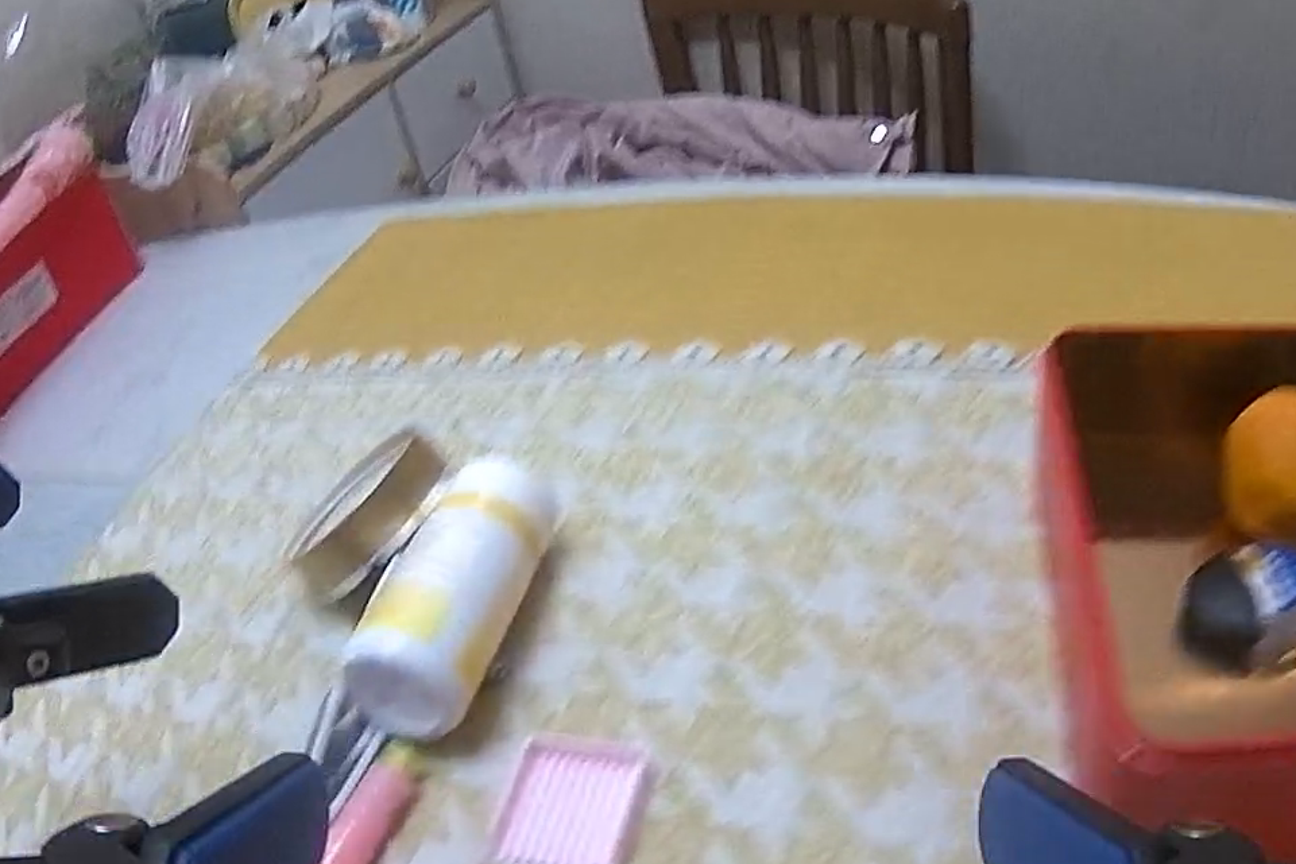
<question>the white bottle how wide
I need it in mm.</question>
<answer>45</answer>
